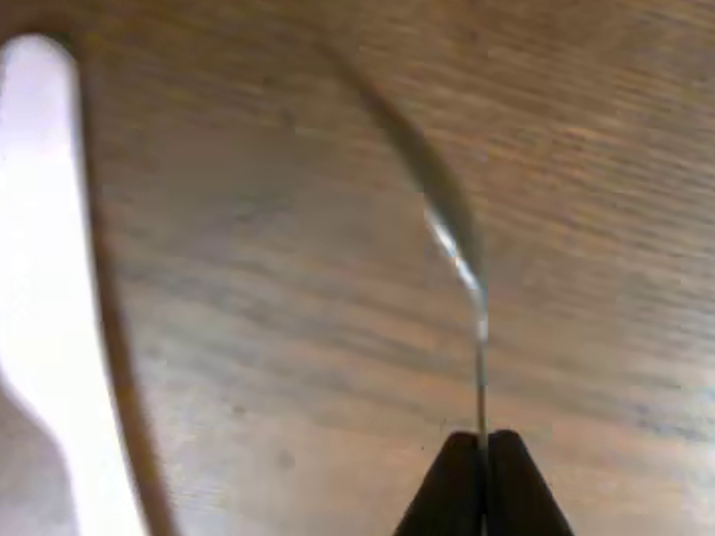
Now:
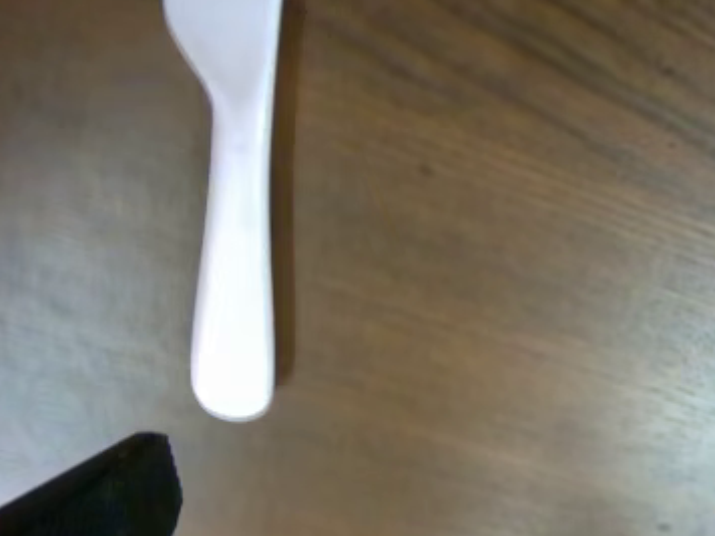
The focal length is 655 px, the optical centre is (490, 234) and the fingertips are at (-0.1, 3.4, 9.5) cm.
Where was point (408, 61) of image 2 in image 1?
[242, 373]
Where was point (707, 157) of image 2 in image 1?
[560, 410]
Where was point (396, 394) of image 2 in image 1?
out of view
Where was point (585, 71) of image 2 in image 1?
[407, 355]
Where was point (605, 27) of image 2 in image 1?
[412, 314]
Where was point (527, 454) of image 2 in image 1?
out of view
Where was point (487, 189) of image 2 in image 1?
[345, 471]
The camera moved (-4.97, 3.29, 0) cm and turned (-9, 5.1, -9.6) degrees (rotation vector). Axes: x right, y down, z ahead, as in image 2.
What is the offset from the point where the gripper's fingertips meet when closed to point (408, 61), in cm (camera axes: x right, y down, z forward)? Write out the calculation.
In image 1: (242, 373)
Lens distortion: small
Corrected for the turn = (242, 373) rotated by (9, -5.1, 9.6) degrees = (166, 223)
Disparity in x = 166 - 408 = -242 px
Pixels from centre = 166 - 490 = -324 px
Depth = (focal length * move right - pixels from centre * move ahead) / disparity = (655 * (-4.97) - (-324) * 0) / (-242) = (-3255.35 - 0) / (-242) = -3255.35 / (-242) = 13.5 cm
Right of the camera = (x - centre x) * depth / focal length = (408 - 490) * 13.5 / 655 = -1.7 cm
Down from the camera = (y - centre y) * depth / focal length = (61 - 234) * 13.5 / 655 = -3.6 cm
Offset = (right, down, depth) - fingertips = (-1.7, -3.6, 13.5) - (-0.1, 3.4, 9.5) = (-1.6, -7.0, 4.0) cm
Between the fingers? no
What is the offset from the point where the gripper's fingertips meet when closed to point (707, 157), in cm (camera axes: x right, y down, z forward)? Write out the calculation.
In image 1: (560, 410)
Lens distortion: small
Corrected for the turn = (560, 410) rotated by (9, -5.1, 9.6) degrees = (480, 307)
Disparity in x = 480 - 707 = -227 px
Pixels from centre = 480 - 490 = -10 px
Depth = (focal length * move right - pixels from centre * move ahead) / disparity = (655 * (-4.97) - (-10) * 0) / (-227) = (-3255.35 - 0) / (-227) = -3255.35 / (-227) = 14.3 cm
Right of the camera = (x - centre x) * depth / focal length = (707 - 490) * 14.3 / 655 = 4.7 cm
Down from the camera = (y - centre y) * depth / focal length = (157 - 234) * 14.3 / 655 = -1.7 cm
Offset = (right, down, depth) - fingertips = (4.7, -1.7, 14.3) - (-0.1, 3.4, 9.5) = (4.8, -5.1, 4.8) cm
Between the fingers? no
